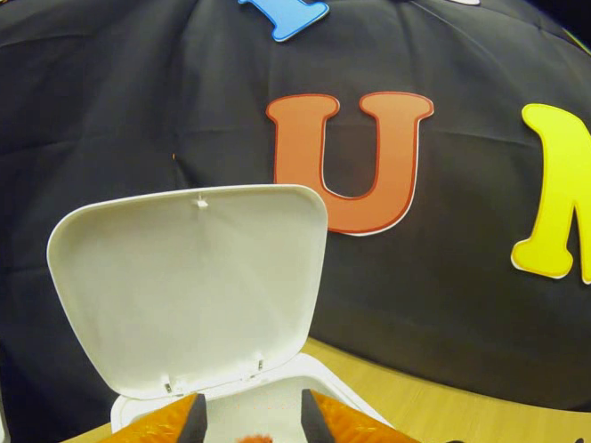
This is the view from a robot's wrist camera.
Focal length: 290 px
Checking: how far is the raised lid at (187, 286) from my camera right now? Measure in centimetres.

About 17.9 centimetres

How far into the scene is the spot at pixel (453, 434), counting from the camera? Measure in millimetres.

About 317 millimetres

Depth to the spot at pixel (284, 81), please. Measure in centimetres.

About 49.8 centimetres

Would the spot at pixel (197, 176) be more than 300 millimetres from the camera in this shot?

Yep

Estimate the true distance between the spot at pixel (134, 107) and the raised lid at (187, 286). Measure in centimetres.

About 57.7 centimetres

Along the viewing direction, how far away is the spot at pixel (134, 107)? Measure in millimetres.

About 530 millimetres

